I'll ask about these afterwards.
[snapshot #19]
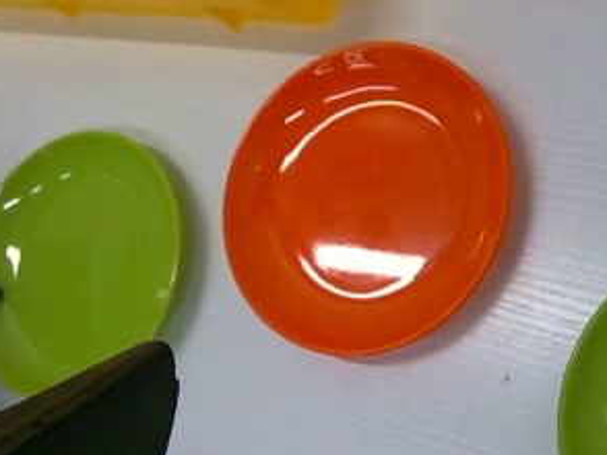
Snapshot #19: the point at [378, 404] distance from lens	37.1 centimetres.
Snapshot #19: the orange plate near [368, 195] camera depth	39.4 centimetres.
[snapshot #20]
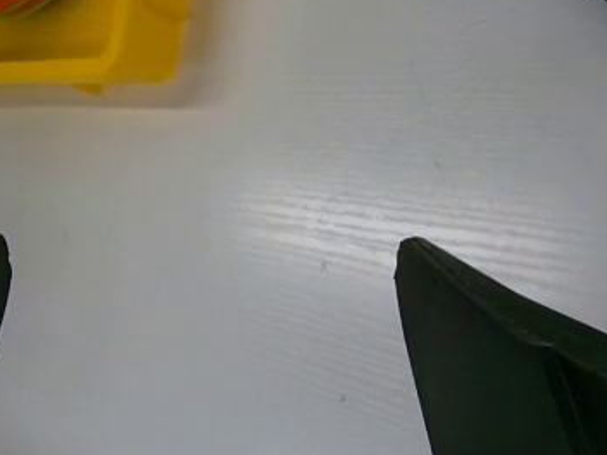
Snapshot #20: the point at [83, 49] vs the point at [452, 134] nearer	The point at [452, 134].
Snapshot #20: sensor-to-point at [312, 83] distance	35.2 centimetres.
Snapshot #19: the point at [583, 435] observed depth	31.4 centimetres.
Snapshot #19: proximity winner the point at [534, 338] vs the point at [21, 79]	The point at [534, 338].
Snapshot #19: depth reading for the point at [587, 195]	34.0 centimetres.
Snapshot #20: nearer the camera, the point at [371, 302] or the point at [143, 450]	The point at [371, 302].
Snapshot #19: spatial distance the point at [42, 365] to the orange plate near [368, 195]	21.6 centimetres.
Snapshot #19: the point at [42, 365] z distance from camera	47.9 centimetres.
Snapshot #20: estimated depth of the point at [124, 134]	41.2 centimetres.
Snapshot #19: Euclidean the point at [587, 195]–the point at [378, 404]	13.4 centimetres.
